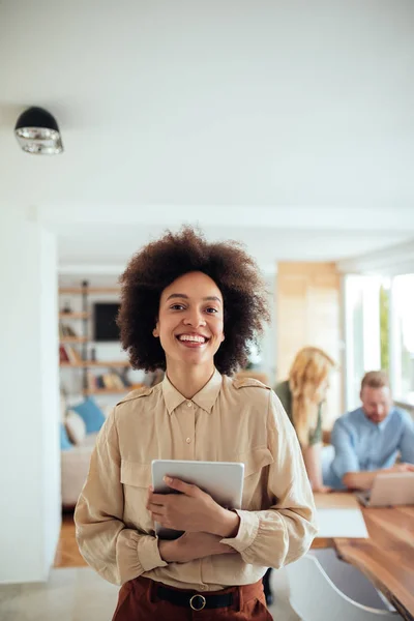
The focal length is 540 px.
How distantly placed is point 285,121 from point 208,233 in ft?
5.78

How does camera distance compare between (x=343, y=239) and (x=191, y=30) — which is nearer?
(x=191, y=30)

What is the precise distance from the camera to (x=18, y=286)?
3197mm

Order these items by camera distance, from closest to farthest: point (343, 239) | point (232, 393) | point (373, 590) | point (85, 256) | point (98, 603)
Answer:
point (232, 393) < point (373, 590) < point (98, 603) < point (343, 239) < point (85, 256)

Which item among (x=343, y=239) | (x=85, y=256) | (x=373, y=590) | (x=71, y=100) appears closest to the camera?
(x=71, y=100)

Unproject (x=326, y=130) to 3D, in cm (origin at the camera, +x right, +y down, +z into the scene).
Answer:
(46, -69, 206)

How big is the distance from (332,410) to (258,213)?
146 inches

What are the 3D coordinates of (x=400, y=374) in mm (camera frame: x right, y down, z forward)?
(1962, 647, 5445)

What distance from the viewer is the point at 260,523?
3.76ft

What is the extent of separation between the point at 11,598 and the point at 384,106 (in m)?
3.16

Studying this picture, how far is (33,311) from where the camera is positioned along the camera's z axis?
321cm

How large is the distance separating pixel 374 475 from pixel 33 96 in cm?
216

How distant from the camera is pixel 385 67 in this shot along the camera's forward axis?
1.54 m

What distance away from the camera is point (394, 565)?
1829 millimetres

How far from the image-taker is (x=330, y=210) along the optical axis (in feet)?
11.3

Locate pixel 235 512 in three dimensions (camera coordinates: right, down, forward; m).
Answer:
(0.06, 0.43, 1.13)

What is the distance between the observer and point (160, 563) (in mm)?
1154

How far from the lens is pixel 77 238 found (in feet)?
15.2

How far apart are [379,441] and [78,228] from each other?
2.24m

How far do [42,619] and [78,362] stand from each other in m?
5.90

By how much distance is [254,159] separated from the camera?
7.98ft

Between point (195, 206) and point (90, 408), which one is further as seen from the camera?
point (90, 408)

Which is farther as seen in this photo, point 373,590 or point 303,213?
point 303,213
